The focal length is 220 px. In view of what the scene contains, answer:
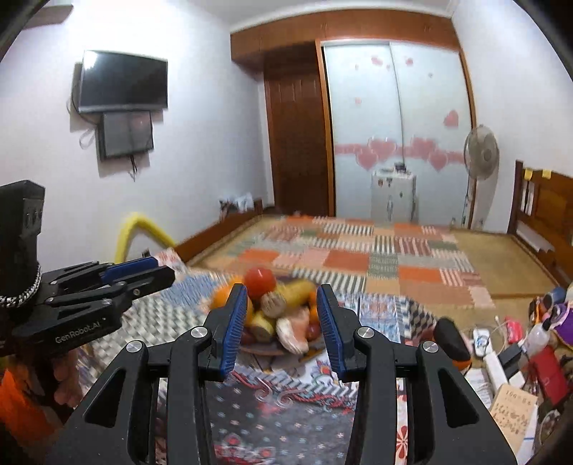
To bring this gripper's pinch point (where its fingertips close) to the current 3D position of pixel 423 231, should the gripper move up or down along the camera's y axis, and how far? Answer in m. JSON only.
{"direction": "up", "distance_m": 0.072}

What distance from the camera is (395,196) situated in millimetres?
1565

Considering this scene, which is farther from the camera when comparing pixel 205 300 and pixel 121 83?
pixel 121 83

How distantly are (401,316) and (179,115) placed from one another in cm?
191.1

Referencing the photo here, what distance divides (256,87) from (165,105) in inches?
69.39

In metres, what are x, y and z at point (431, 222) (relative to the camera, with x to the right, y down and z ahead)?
(1.491, -0.152, 1.804)

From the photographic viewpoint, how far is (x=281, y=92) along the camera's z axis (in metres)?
2.48

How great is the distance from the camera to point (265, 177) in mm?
2989

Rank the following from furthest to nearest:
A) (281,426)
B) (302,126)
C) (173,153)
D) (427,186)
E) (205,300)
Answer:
(302,126) > (427,186) > (173,153) > (205,300) > (281,426)

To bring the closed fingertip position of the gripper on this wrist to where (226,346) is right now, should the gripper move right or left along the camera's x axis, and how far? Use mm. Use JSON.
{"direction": "left", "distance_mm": 21}

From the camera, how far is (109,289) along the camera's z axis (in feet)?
0.36

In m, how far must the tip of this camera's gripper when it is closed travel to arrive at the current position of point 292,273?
0.71

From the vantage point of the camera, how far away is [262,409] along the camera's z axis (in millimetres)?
187

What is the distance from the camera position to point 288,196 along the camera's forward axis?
3.00 m

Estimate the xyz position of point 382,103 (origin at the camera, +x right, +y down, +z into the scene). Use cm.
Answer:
(95.8, -125.6, 162.5)

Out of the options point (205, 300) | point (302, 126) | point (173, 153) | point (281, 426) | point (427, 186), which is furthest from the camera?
point (302, 126)

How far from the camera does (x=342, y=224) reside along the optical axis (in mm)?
1296

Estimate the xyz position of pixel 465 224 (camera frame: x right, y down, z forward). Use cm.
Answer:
(173.3, -12.4, 152.9)

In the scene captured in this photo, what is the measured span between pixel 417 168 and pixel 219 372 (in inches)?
87.04

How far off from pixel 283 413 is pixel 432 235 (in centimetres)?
120.9

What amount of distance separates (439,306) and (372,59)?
2.17 metres

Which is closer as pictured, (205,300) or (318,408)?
(318,408)

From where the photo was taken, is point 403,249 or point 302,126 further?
point 302,126

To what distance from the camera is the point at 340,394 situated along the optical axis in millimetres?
199

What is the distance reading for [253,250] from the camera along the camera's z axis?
1059 millimetres

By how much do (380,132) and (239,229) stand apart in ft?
5.11

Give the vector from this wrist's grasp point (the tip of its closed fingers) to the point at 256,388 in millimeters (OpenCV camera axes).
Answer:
(-28, 141, 86)
